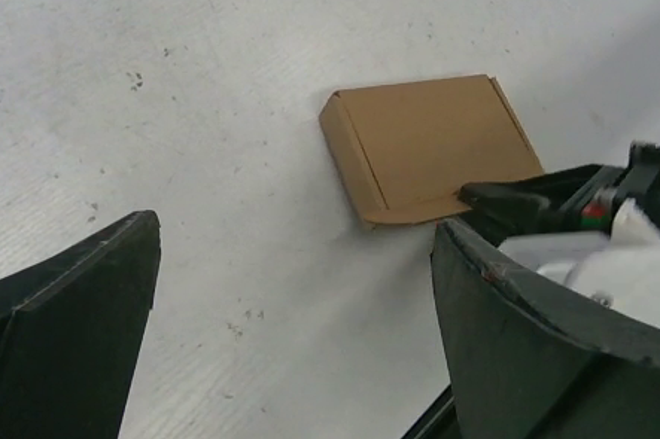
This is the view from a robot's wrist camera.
side shift to align with the box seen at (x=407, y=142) - 0.061 meters to the right
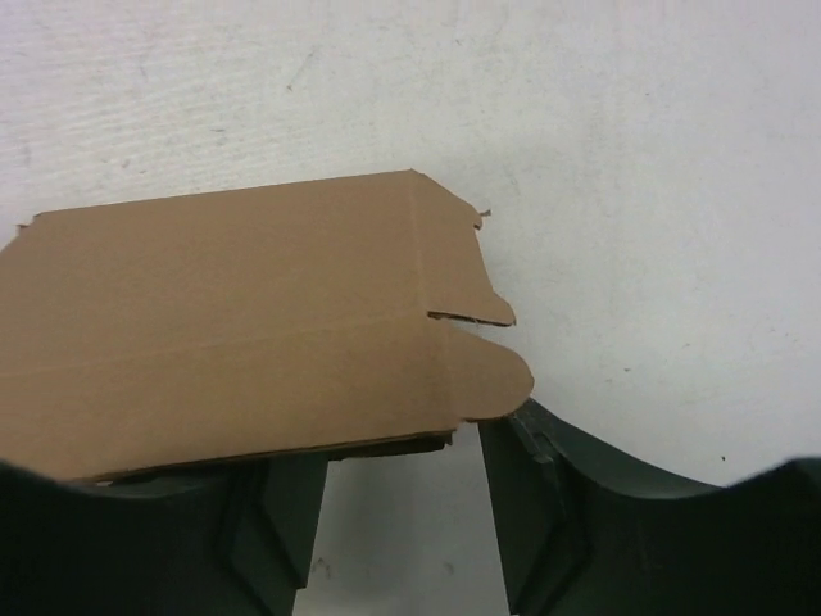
side shift to align with the brown cardboard paper box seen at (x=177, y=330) - 0.047 meters to the left
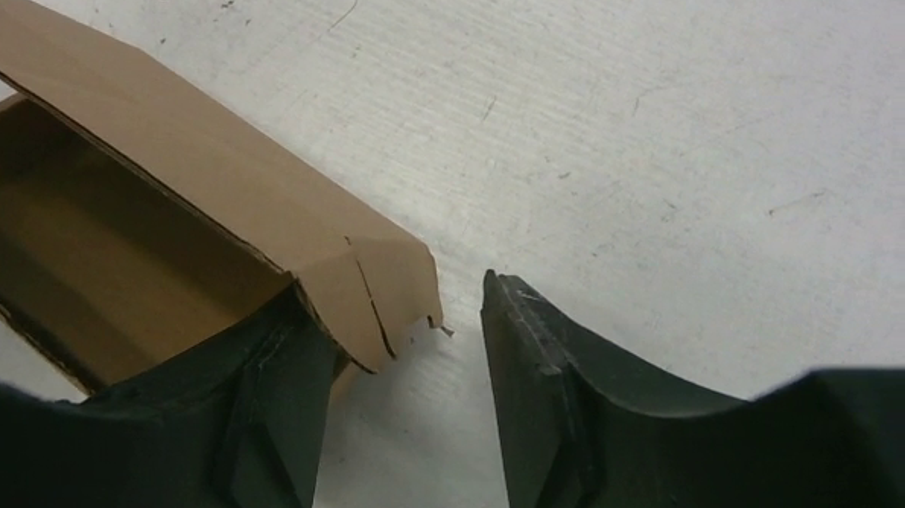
side shift to align with the brown cardboard paper box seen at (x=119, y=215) - 0.096 meters to the left
